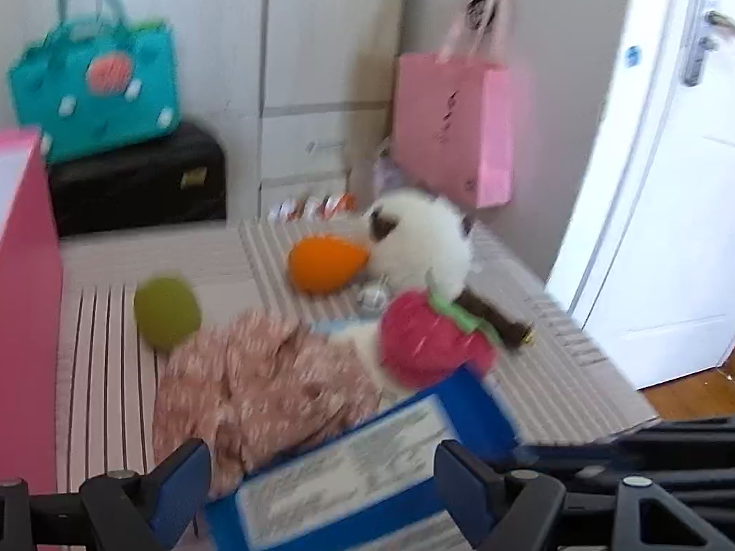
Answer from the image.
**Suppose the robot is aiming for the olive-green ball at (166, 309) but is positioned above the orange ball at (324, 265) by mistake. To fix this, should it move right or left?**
left

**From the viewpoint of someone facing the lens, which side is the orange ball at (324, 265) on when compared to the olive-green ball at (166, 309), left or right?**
left

